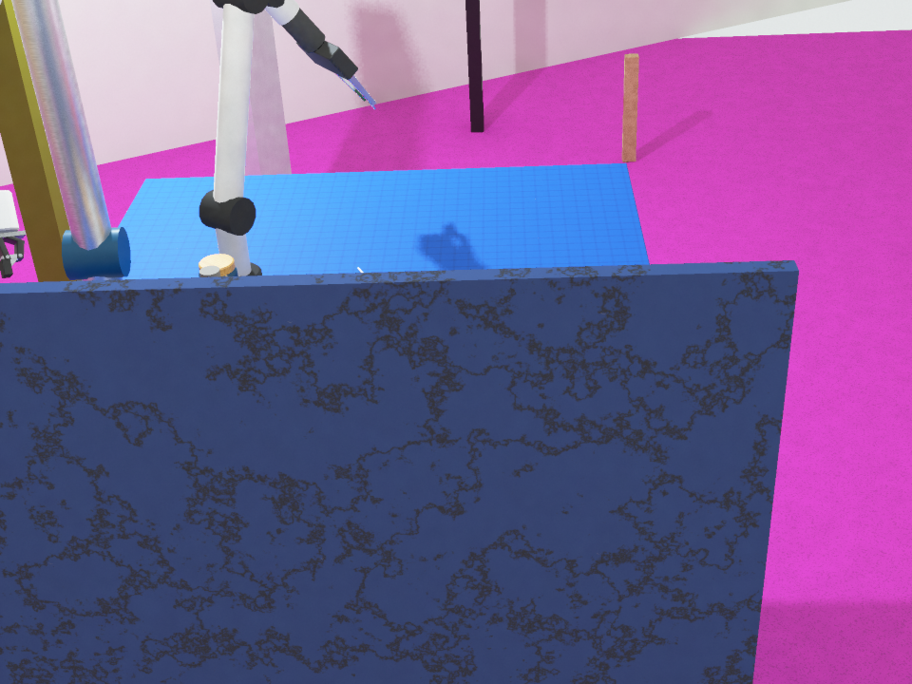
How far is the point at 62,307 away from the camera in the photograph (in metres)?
1.12

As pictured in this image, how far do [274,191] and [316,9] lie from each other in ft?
9.54

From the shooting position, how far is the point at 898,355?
11.718 ft

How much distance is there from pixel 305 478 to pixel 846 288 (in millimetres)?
3050

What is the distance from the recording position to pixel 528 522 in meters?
1.24

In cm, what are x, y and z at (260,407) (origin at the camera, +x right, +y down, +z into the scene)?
(-18.6, 6.2, 117.6)

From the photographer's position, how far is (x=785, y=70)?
5627 mm

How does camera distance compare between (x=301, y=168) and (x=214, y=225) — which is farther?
(x=301, y=168)

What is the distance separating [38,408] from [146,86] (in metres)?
4.07

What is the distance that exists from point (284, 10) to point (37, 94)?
19.67 inches

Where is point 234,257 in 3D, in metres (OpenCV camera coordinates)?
(-0.376, -0.143, 2.090)

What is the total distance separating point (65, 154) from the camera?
6.099ft

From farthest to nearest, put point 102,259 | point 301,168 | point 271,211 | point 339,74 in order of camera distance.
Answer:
point 301,168, point 271,211, point 339,74, point 102,259

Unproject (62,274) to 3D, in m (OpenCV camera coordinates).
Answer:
(-0.955, -0.165, 2.990)

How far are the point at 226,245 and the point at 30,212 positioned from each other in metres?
1.04

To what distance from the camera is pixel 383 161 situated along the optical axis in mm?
4950

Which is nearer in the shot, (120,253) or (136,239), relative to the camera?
(120,253)

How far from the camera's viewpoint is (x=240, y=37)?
6.431 ft

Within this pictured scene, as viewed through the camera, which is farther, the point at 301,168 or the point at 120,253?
the point at 301,168

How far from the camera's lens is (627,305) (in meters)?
1.11

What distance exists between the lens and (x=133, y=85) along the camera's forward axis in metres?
4.98

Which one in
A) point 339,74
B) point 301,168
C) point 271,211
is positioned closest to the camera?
point 339,74

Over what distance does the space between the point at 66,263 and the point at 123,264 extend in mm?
89
